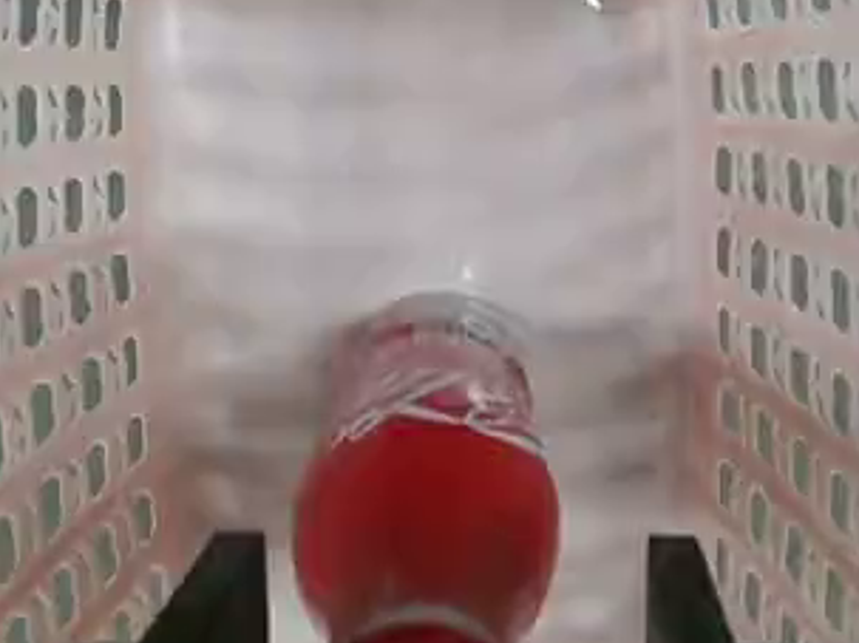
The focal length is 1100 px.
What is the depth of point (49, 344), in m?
0.24
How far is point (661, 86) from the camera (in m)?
0.30
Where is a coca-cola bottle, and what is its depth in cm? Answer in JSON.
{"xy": [423, 553], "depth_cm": 17.9}
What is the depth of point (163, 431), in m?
0.30
